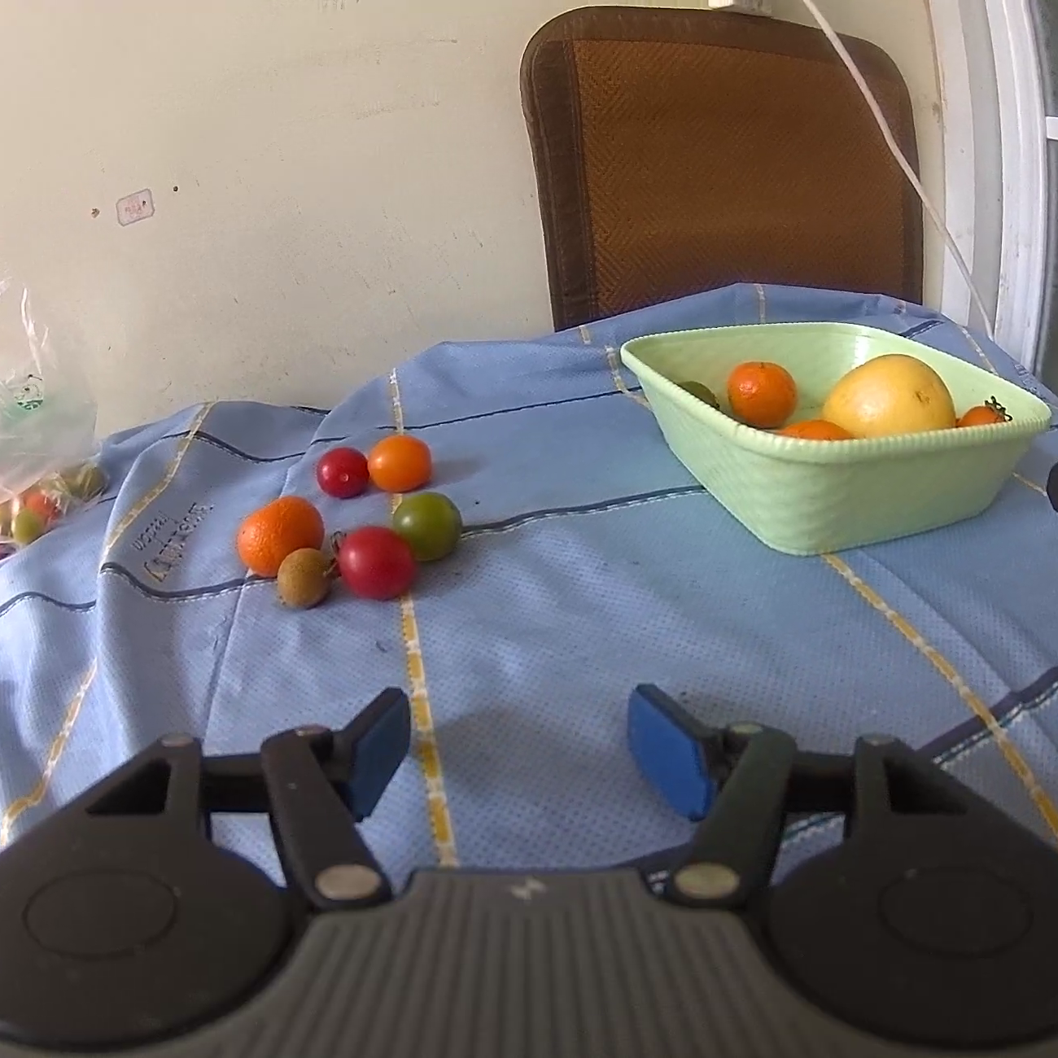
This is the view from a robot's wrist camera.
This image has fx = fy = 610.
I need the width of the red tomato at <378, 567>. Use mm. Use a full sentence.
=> Width-wise, the red tomato at <378, 567> comes in at 29 millimeters.
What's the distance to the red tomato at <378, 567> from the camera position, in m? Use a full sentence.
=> Measured from the camera, the red tomato at <378, 567> is 0.209 meters away.
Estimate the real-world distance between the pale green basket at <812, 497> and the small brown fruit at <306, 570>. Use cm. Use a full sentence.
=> The distance separating the pale green basket at <812, 497> and the small brown fruit at <306, 570> is roughly 18.0 centimeters.
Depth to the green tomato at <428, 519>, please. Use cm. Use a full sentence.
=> From the lens, the green tomato at <428, 519> is about 22.8 centimeters away.
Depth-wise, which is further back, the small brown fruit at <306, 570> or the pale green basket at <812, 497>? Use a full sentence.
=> Given the small brown fruit at <306, 570> and the pale green basket at <812, 497>, the farther one from the lens is the small brown fruit.
